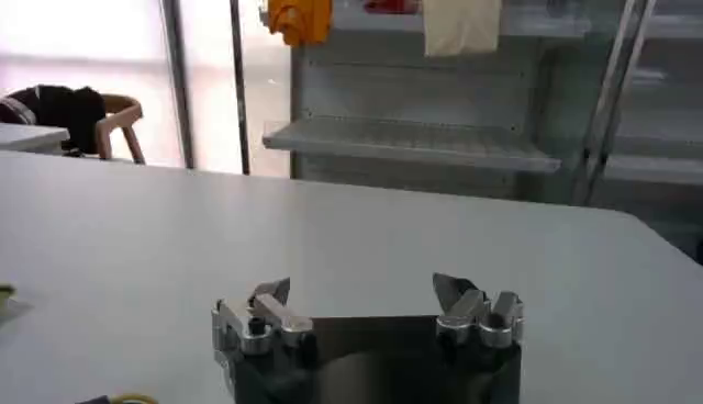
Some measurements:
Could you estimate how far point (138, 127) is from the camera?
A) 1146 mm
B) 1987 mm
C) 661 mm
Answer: B
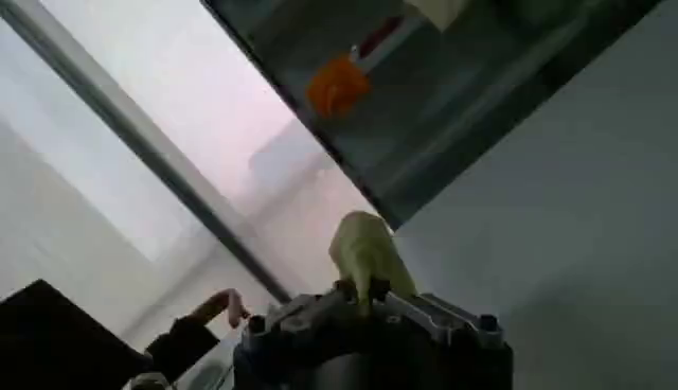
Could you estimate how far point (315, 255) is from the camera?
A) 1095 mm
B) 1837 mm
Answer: B
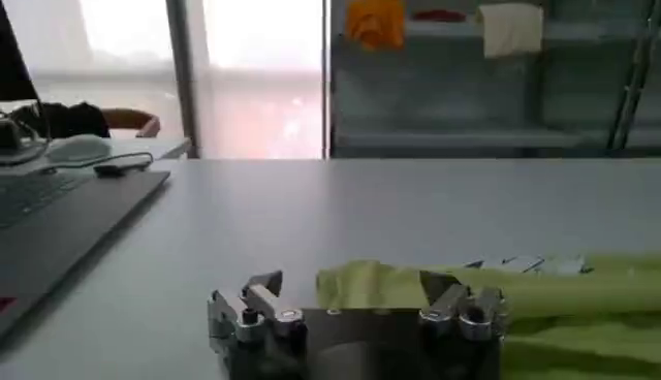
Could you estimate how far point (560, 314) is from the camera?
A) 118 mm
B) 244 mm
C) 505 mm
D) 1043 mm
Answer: B
